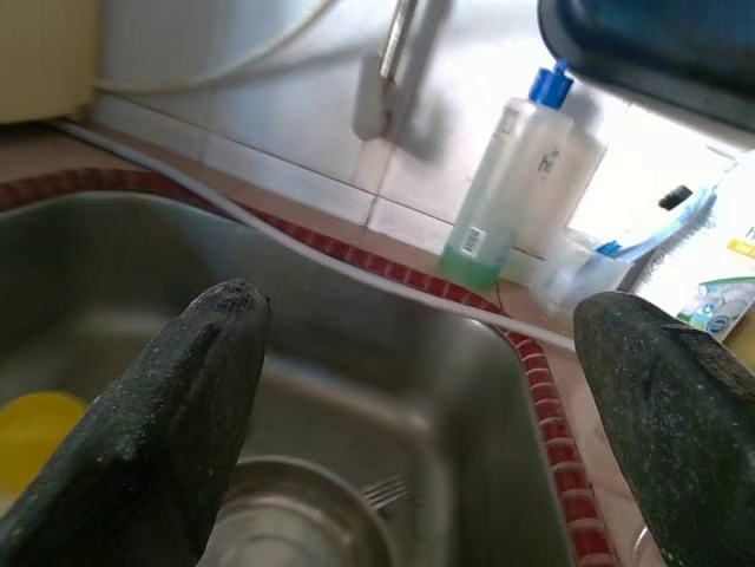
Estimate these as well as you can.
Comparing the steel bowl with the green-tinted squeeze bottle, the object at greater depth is the green-tinted squeeze bottle.
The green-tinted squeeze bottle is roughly 0.055 m across.
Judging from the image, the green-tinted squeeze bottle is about 0.214 m long.
